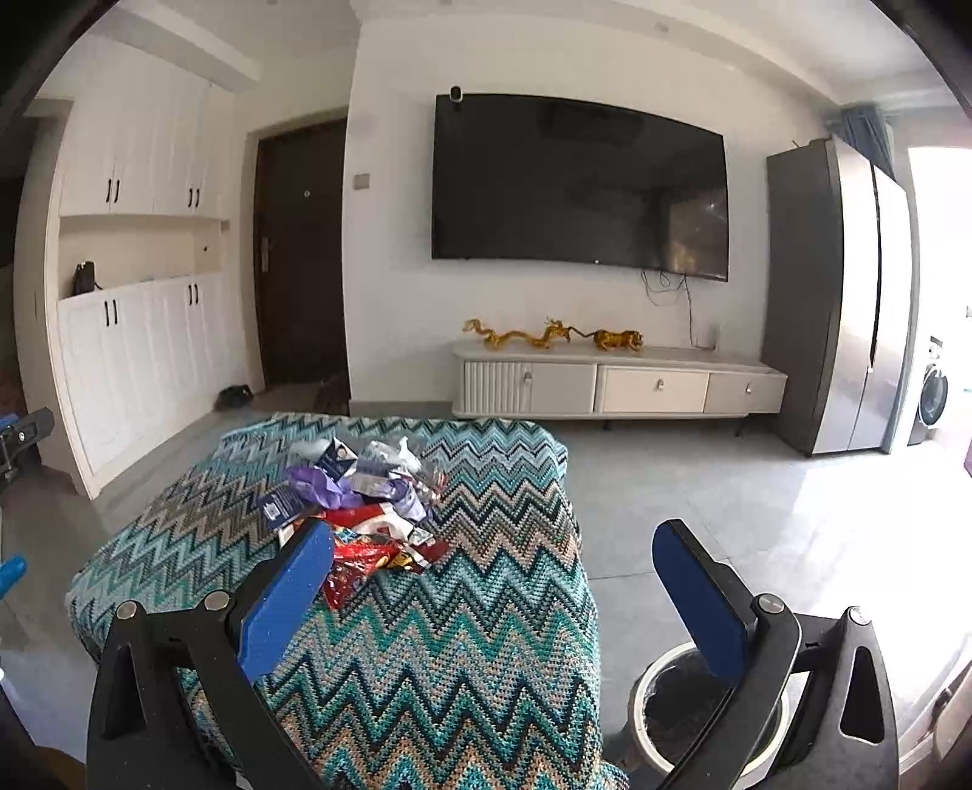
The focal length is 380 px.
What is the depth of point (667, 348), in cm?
182.6
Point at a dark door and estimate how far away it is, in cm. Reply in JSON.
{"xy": [298, 256], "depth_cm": 224.3}
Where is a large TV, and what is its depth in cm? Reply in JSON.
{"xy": [578, 189], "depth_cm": 154.8}
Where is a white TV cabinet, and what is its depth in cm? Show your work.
Pixel: (620, 383)
Edges: (619, 418), (620, 350)
Size in pixels = √((620 - 619)² + (418 - 350)²) = 68 px
Real size ≈ 31.3 cm
Depth = focal length × real size / size in pixels = 380 × 31.3 / 68 = 174.9 cm
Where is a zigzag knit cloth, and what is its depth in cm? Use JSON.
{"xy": [462, 657], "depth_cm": 23.6}
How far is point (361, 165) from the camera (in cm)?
154.0
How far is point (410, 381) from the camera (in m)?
1.921
